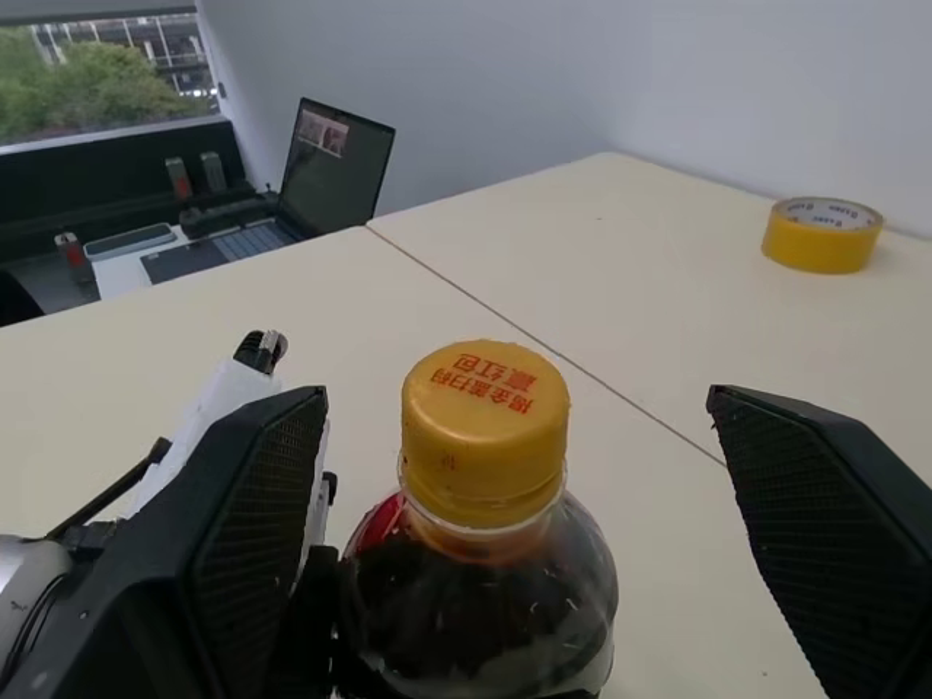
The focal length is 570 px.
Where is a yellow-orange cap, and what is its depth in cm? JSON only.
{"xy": [484, 401], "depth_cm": 8.7}
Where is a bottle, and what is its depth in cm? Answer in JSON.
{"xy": [481, 583], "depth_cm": 9.9}
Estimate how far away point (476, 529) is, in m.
0.090
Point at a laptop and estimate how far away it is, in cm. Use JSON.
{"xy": [338, 153], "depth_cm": 94.5}
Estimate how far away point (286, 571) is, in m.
0.080
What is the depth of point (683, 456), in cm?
33.0
